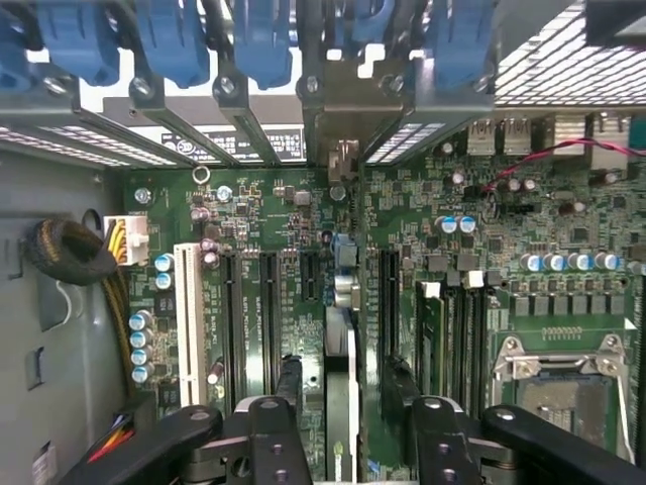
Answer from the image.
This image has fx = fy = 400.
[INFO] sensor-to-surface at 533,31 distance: 93 mm
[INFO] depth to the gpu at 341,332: 143 mm
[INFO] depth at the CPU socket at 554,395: 214 mm
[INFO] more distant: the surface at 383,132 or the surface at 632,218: the surface at 632,218
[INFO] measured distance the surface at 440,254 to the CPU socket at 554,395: 101 mm
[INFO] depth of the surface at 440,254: 209 mm
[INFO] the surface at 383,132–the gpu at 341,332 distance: 70 mm
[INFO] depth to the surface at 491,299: 211 mm
